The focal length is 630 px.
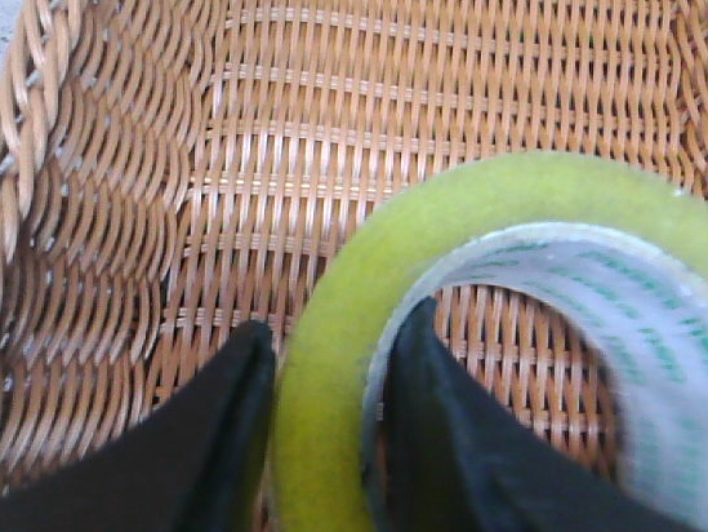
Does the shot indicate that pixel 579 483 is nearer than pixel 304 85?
Yes

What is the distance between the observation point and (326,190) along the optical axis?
7.78 inches

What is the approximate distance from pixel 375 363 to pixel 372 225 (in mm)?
27

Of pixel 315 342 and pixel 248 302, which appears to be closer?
pixel 315 342

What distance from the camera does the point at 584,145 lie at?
0.687 ft

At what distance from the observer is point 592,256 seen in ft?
0.448

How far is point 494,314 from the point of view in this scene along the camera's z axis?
0.184 m

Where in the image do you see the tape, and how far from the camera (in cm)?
[471,211], 12.7 cm

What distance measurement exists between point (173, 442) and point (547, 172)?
8.9cm

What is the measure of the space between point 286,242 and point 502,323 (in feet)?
0.223

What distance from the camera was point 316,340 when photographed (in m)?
0.117

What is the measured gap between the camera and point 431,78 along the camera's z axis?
213mm

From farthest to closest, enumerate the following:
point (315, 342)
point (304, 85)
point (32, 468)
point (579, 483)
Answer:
point (304, 85)
point (32, 468)
point (315, 342)
point (579, 483)

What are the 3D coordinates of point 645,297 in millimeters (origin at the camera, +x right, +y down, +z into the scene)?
(64, 7, 142)

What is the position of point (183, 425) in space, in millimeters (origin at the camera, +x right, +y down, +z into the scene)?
(-23, 21, 87)

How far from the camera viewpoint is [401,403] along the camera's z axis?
115mm

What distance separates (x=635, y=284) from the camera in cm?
14.0

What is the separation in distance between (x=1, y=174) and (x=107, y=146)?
36 mm
